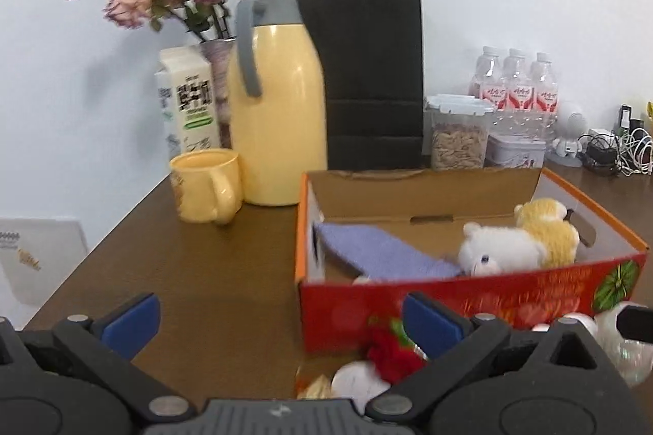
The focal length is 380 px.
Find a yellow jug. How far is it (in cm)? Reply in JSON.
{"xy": [274, 68], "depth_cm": 47.4}
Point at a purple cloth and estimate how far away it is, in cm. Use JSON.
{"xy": [382, 257], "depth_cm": 37.3}
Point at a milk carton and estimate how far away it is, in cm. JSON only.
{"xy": [183, 75], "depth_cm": 56.4}
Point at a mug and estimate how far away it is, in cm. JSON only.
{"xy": [206, 180], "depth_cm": 48.1}
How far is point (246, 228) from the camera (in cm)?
48.7
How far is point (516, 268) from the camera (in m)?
0.287
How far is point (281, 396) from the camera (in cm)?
24.6
